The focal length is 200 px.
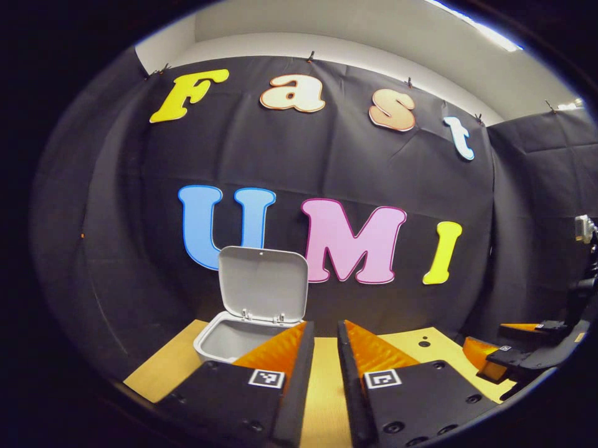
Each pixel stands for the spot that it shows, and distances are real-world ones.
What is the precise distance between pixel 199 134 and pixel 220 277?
21.51 inches

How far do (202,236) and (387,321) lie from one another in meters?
0.80

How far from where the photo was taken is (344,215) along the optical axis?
2.022 feet

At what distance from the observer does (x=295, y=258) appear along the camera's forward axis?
393 mm

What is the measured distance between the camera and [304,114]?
590 millimetres

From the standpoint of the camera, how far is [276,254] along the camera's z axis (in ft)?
1.29

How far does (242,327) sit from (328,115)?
769mm

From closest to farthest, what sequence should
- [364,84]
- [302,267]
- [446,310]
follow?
[302,267] → [364,84] → [446,310]

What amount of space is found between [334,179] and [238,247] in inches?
15.25

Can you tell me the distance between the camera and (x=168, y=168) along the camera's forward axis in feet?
1.90

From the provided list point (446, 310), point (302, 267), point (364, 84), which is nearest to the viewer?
point (302, 267)

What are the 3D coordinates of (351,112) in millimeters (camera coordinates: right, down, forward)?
(169, -456, 589)

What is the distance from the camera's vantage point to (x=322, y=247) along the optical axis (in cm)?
63.0

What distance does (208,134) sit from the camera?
0.58 m

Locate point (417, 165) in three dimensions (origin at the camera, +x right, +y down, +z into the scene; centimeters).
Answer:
(42.0, -25.0, 60.2)

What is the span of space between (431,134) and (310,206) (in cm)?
60.0

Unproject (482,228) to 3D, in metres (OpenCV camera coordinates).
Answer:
(0.815, 0.017, 0.610)

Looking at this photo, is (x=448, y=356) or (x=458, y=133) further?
(x=458, y=133)

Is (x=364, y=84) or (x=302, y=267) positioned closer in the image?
(x=302, y=267)

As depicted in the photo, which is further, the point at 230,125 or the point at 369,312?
the point at 369,312

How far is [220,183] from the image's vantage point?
598 mm

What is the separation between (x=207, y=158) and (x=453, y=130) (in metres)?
1.01

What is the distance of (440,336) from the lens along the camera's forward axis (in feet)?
1.94
